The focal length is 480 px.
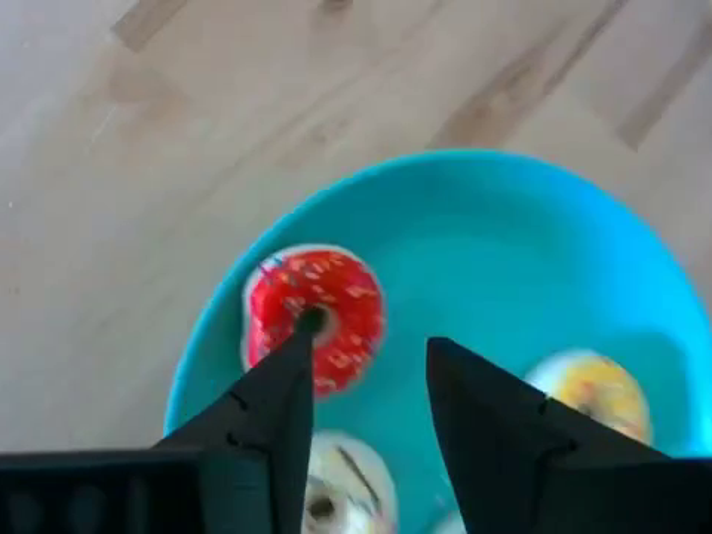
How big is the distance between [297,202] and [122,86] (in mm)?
79

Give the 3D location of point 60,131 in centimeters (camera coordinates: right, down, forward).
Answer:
(-11.0, -5.0, 17.2)

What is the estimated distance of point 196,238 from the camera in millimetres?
182

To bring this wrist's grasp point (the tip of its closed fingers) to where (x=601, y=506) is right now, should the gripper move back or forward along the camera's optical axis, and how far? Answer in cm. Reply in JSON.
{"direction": "back", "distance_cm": 5.7}

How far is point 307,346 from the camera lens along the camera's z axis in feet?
0.325

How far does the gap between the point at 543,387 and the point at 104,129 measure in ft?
0.640

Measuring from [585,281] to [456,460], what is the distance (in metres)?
0.140

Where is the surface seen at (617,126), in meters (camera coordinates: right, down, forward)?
(0.120, -0.065, 0.226)

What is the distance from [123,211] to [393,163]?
0.102m

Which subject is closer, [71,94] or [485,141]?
[71,94]

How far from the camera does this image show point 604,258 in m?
0.196

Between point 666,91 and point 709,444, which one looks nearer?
point 709,444

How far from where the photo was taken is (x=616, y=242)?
19.2 cm

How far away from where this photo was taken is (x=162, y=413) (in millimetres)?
176

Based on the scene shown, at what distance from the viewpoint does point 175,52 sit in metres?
0.183

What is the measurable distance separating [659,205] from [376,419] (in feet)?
0.542

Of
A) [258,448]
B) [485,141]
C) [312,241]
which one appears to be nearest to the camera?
[258,448]

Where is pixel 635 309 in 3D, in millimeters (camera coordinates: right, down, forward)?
(113, 17, 199)

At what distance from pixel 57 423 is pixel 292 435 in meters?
0.140

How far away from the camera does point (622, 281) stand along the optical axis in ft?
0.649

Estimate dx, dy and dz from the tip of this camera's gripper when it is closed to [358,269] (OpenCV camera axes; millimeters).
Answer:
(-4, -20, 54)

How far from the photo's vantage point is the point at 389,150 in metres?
0.201

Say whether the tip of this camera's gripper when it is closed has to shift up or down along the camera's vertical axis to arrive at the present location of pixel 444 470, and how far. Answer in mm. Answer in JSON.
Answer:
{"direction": "down", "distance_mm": 62}

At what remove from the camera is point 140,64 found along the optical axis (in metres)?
0.179

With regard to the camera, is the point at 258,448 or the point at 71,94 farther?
the point at 71,94

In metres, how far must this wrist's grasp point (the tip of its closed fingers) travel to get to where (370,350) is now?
0.061

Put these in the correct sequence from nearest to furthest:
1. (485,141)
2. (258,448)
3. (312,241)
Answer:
1. (258,448)
2. (312,241)
3. (485,141)
